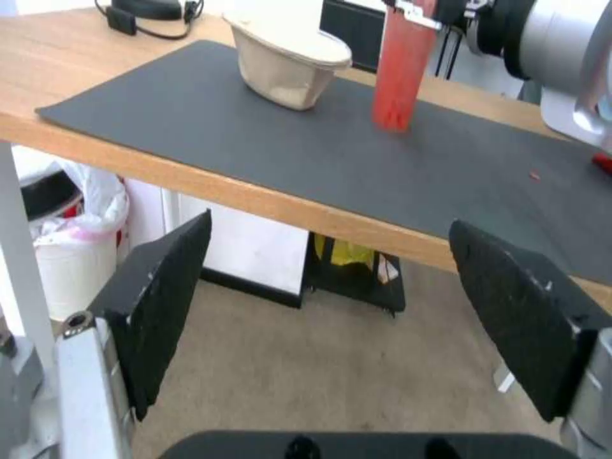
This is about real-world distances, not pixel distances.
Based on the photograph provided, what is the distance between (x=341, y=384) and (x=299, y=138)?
2.772ft

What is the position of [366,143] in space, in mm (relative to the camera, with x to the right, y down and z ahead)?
(79, -86, 400)

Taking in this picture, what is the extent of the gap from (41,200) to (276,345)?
2.550 feet

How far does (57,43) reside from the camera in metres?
0.441

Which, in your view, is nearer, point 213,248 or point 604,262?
point 604,262

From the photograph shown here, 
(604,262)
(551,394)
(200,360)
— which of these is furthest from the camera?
(200,360)

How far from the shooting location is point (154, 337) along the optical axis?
0.087m

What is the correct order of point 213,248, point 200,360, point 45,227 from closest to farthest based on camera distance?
point 45,227 < point 200,360 < point 213,248

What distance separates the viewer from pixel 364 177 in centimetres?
33.5

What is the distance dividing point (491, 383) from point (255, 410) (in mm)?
893

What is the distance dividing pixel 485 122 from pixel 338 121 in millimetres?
317

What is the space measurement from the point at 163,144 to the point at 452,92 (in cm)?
63.0

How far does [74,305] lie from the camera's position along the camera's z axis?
94.5 centimetres

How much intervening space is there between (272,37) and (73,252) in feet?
2.535

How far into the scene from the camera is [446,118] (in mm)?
540

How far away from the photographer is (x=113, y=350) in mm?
74

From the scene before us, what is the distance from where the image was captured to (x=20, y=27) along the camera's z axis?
1.483 feet

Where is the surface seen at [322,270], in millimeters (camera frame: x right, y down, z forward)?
(76, 121, 1310)

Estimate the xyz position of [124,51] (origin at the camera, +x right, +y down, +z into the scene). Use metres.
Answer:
(-0.276, -0.207, 0.472)

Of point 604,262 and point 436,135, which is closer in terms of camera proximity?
point 604,262

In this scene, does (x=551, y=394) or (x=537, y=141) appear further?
(x=537, y=141)

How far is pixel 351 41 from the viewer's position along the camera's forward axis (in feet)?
2.202

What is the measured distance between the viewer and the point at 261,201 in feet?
0.957
